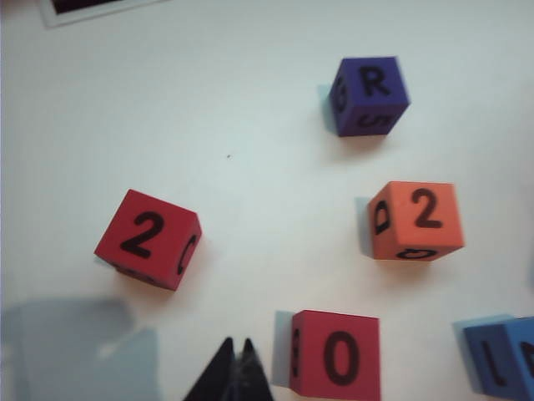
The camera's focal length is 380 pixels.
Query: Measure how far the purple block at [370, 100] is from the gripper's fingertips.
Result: 26.9 centimetres.
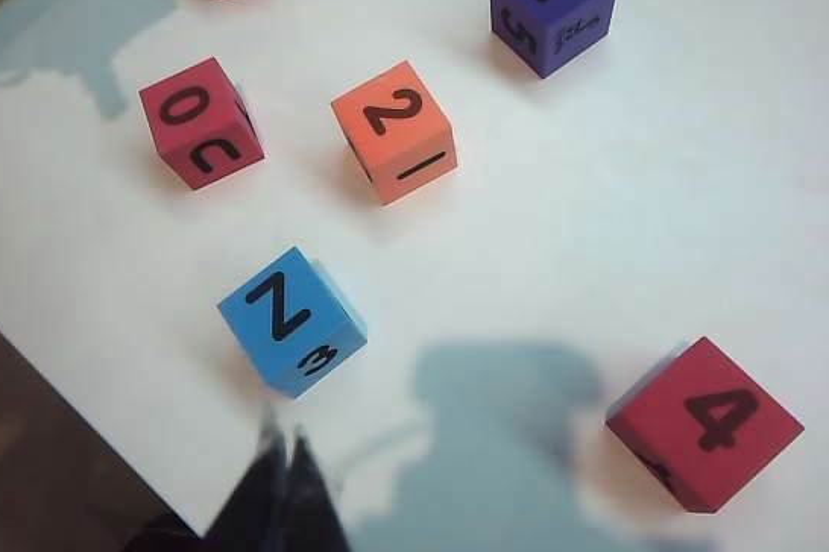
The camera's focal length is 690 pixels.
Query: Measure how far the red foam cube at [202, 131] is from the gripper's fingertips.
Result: 31.8 centimetres.
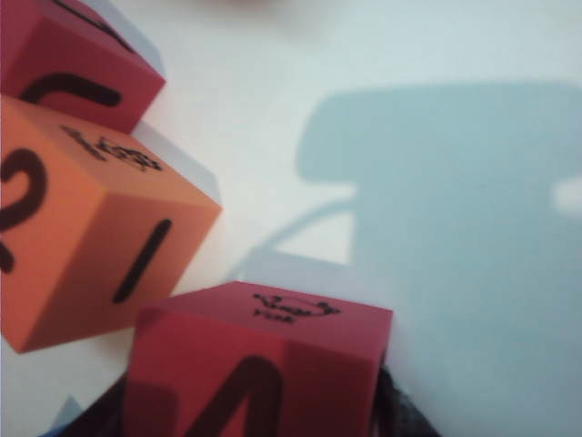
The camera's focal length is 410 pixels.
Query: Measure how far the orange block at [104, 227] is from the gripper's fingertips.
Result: 5.3 centimetres.
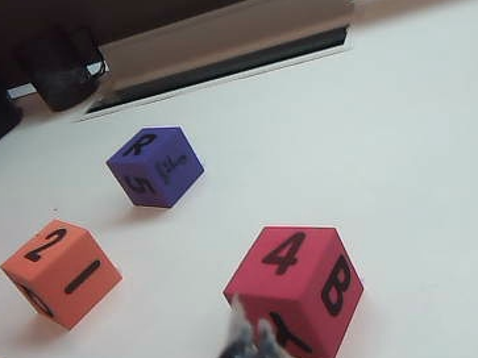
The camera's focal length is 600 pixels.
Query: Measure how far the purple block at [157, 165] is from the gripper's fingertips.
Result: 42.7 centimetres.
